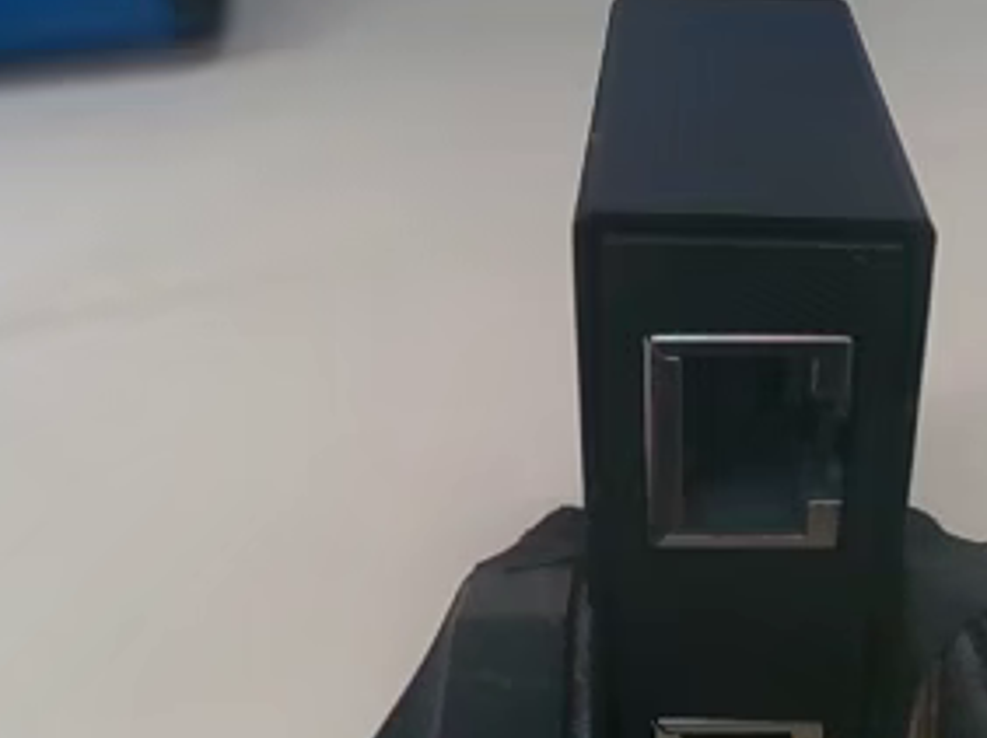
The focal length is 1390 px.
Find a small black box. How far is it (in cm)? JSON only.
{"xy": [750, 215], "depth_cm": 7.4}
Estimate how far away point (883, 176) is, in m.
0.08
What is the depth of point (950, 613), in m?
0.08
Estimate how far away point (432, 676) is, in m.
0.07
